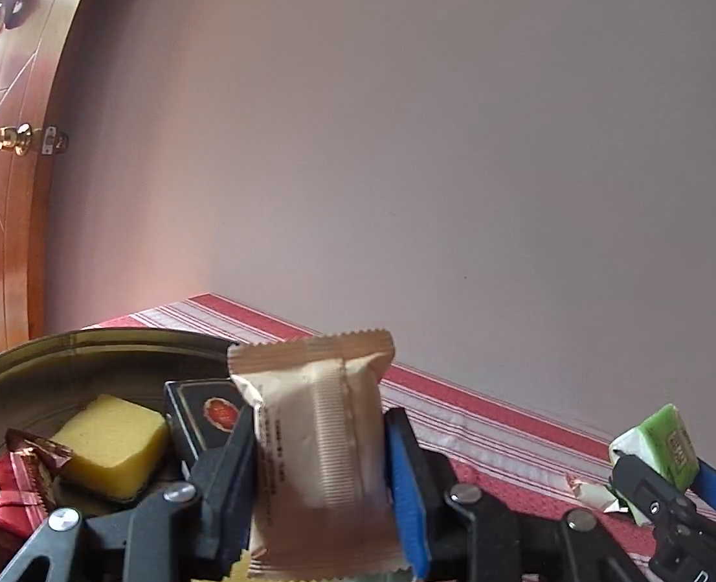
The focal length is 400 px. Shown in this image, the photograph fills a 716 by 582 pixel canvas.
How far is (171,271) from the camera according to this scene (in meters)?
0.613

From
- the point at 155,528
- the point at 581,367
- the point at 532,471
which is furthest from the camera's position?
the point at 581,367

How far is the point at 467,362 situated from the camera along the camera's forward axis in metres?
0.517

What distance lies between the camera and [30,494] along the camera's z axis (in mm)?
103

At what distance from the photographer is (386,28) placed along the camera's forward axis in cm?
46.2

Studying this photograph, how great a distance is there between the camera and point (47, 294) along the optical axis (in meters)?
0.660

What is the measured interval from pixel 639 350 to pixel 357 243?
0.427 metres

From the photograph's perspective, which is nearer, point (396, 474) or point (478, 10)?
point (396, 474)

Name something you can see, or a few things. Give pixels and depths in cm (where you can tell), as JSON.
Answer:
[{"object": "yellow sponge block", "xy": [111, 448], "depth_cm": 17.3}, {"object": "beige crinkle-edged snack packet", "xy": [316, 458], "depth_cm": 9.9}, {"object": "red foil-wrapped sweet", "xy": [5, 513]}, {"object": "red round emblem", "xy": [223, 414], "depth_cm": 21.4}]

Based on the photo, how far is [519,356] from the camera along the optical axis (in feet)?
1.629

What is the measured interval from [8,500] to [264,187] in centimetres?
51.0

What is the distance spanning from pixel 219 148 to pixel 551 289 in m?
0.513

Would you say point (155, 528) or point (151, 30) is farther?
point (151, 30)

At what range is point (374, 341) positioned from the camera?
120mm

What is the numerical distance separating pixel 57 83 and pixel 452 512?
823 mm

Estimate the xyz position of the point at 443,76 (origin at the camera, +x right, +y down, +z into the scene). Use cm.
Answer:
(11.7, -28.0, 45.7)

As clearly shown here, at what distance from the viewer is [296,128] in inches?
20.50

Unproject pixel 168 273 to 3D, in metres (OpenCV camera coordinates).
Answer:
(-0.318, -0.034, 0.615)
